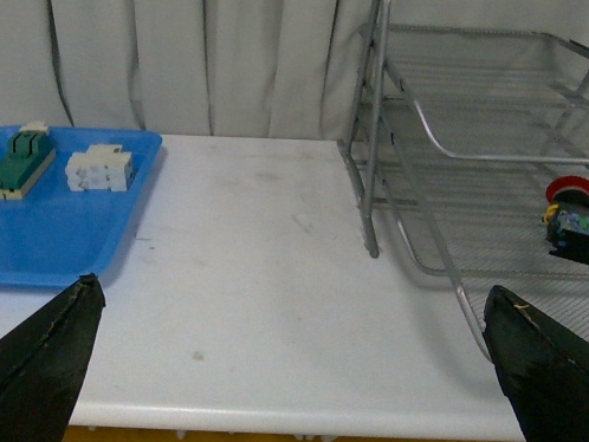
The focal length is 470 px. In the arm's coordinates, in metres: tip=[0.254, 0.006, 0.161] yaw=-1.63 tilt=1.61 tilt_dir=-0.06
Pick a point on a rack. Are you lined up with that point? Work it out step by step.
Rack: at (439, 148)
Where the gripper would land if lowered vertically: below the picture
Gap right in the picture ≈ 0.157 m
Gap up in the picture ≈ 0.275 m
Picture right, in the arm's axes = (cos(yaw), sin(yaw)) = (cos(-1.63), sin(-1.63)) = (-0.059, -0.998)
Picture up, in the arm's axes = (-sin(yaw), cos(yaw)) = (0.998, -0.059)
Move = gap right * picture right + gap up * picture up = 0.157 * (-0.059, -0.998) + 0.275 * (0.998, -0.059) = (0.265, -0.173) m
Target = tip + move = (0.254, 0.006) + (0.265, -0.173) = (0.519, -0.167) m
Length of the move = sqrt(0.265^2 + (-0.173)^2) = 0.316 m
Lined up (within 0.02 m)? 0.316 >= 0.02, so no
